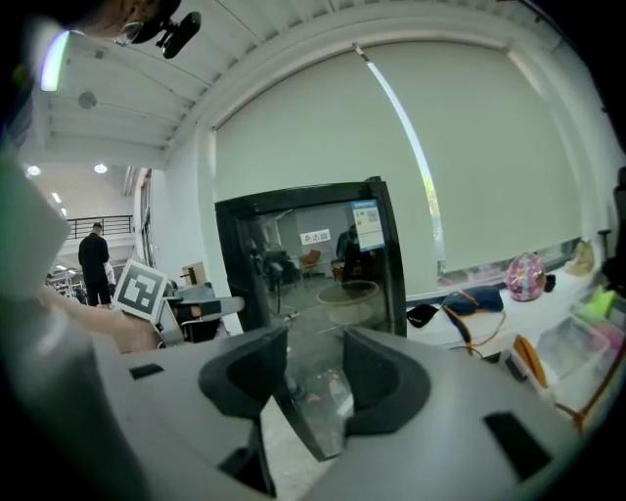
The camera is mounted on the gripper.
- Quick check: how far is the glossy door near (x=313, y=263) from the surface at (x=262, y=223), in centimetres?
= 12.4
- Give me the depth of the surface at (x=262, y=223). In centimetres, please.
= 26.5
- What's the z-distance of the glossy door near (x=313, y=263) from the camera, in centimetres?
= 28.8
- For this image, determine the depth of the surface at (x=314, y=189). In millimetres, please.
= 278
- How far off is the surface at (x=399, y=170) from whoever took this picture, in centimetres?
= 72.9
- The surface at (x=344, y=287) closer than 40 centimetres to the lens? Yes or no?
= yes
